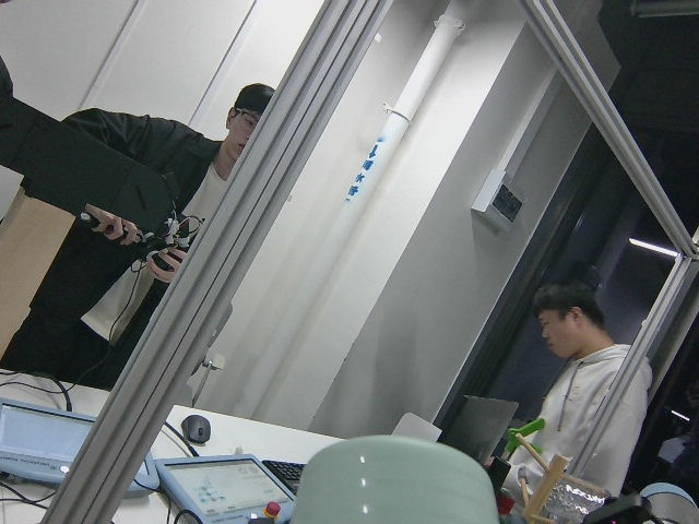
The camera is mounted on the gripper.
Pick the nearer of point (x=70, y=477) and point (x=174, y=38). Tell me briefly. Of the two, point (x=70, y=477) and point (x=174, y=38), the one nearest the camera is point (x=70, y=477).
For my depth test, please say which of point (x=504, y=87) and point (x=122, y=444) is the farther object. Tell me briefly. Of point (x=504, y=87) and point (x=122, y=444), the camera is farther from point (x=504, y=87).
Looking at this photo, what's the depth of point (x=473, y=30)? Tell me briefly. In camera coordinates, point (x=473, y=30) has a depth of 2.76 m.
